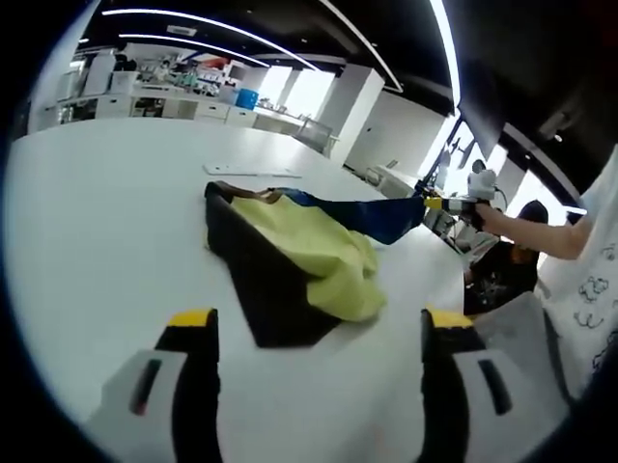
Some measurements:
How far do you reckon the flat template located at (251, 174) is from the spot at pixel (251, 84) in m?
7.4 m
The flat template located at (251, 174) is less than 0.62 m from camera, true?
yep
How far away does the spot at pixel (251, 84) sit from the point where this was shot in m?
5.6 m
